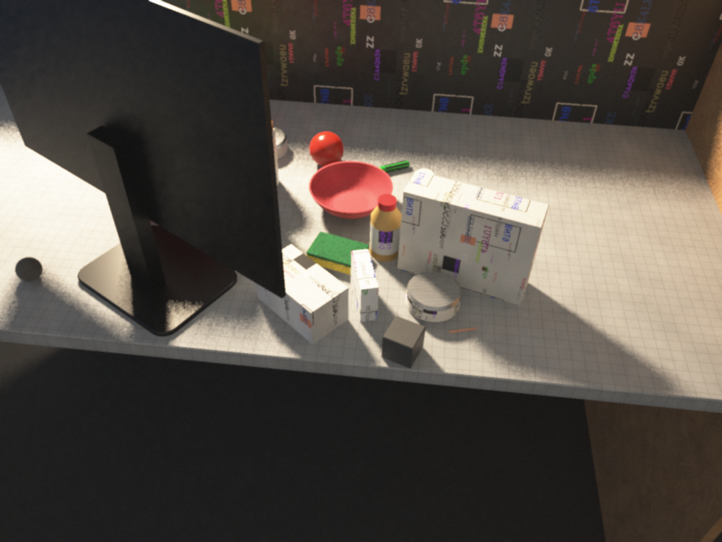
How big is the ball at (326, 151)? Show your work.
True size ≈ 6.2 cm
Edge pixels: (326, 132), (326, 165)
Size in the image = 165 - 132 = 33 px
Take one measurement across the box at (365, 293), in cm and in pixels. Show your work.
True size ≈ 10.9 cm
Edge pixels: (357, 250), (371, 320)
Size in the image = sqrt((371 - 357)^2 + (320 - 250)^2) = 71 px
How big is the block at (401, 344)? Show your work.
True size ≈ 6.2 cm
Edge pixels: (395, 361), (411, 321)
Size in the image = sqrt((411 - 395)^2 + (361 - 321)^2) = 43 px
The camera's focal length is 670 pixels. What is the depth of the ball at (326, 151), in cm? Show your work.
Distance = focal length * true size / size in the image = 670 * 6.2 / 33 = 125.9 cm
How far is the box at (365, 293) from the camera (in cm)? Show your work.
Distance = focal length * true size / size in the image = 670 * 10.9 / 71 = 102.9 cm
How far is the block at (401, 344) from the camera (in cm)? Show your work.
Distance = focal length * true size / size in the image = 670 * 6.2 / 43 = 96.6 cm
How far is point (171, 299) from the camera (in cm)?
105.1
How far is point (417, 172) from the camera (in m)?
1.044
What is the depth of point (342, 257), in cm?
110.7
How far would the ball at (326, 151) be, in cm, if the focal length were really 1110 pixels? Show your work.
Distance = focal length * true size / size in the image = 1110 * 6.2 / 33 = 208.5 cm
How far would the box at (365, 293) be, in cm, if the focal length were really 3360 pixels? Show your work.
Distance = focal length * true size / size in the image = 3360 * 10.9 / 71 = 515.8 cm
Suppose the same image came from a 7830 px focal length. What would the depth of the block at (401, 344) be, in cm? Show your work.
Distance = focal length * true size / size in the image = 7830 * 6.2 / 43 = 1129.0 cm
